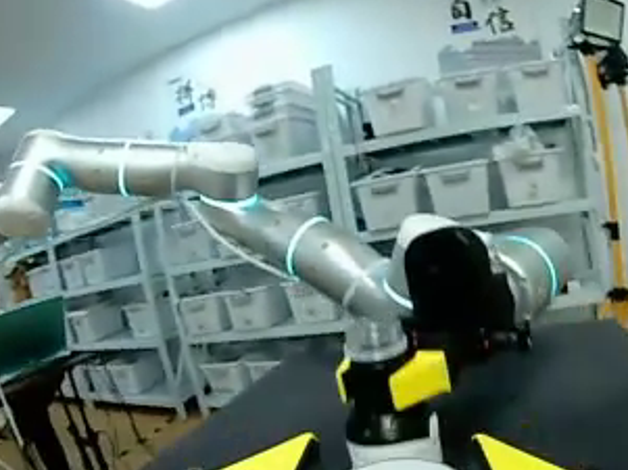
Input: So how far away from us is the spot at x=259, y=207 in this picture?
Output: ~0.69m.
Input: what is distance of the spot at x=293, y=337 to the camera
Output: ~2.31m.
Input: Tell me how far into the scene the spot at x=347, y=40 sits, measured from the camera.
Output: ~2.48m.
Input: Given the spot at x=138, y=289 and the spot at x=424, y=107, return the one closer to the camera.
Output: The spot at x=424, y=107.
